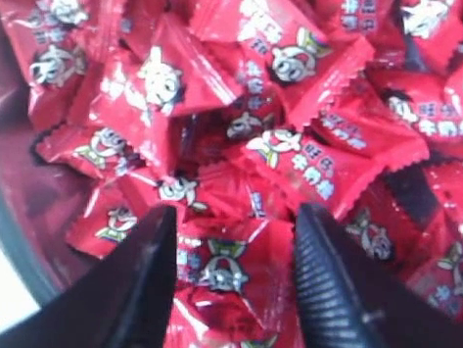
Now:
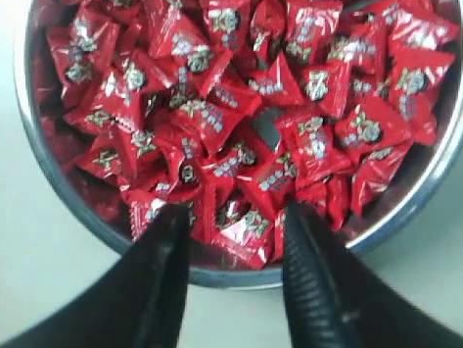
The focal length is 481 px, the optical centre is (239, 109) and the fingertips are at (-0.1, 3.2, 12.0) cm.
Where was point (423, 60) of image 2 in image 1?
out of view
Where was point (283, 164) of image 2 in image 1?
[452, 271]
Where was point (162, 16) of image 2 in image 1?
out of view
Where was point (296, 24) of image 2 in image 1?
out of view
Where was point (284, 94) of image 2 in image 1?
out of view
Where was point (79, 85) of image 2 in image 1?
[62, 87]
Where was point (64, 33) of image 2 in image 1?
out of view
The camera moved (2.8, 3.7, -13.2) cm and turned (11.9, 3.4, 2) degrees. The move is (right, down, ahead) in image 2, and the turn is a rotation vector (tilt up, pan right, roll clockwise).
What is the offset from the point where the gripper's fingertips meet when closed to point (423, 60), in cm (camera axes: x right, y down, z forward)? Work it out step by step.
In image 1: out of view, so can't triangulate
Depth by eye ≈ 21.8 cm
Right of the camera = (x - centre x) · depth / focal length = (423 - 239) · 21.8 / 481 = 8.3 cm
Down from the camera = (y - centre y) · depth / focal length = (60 - 109) · 21.8 / 481 = -2.2 cm
From the fingertips = (right, down, depth) - fingertips = (8.3, -2.2, 21.8) - (-0.1, 3.2, 12.0) = (8.4, -5.4, 9.8) cm
Between the fingers? no
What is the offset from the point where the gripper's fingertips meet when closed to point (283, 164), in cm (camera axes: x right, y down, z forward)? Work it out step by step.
In image 1: (452, 271)
Lens distortion: small
Without the rotation = (452, 271) rotated by (-11.9, -3.4, -2) degrees = (445, 378)
Disparity in y = 378 - 164 = 214 px
Pixels from centre = 378 - 109 = 269 px
Depth = (focal length · move down - pixels from centre · move ahead) / disparity = (481 · 3.7 - 269 · (-13.2)) / 214 = (1779.7 - (-3550.8)) / 214 = 5330.5 / 214 = 24.9 cm
Right of the camera = (x - centre x) · depth / focal length = (283 - 239) · 24.9 / 481 = 2.3 cm
Down from the camera = (y - centre y) · depth / focal length = (164 - 109) · 24.9 / 481 = 2.8 cm
From the fingertips = (right, down, depth) - fingertips = (2.3, 2.8, 24.9) - (-0.1, 3.2, 12.0) = (2.4, -0.4, 12.9) cm
Between the fingers? no
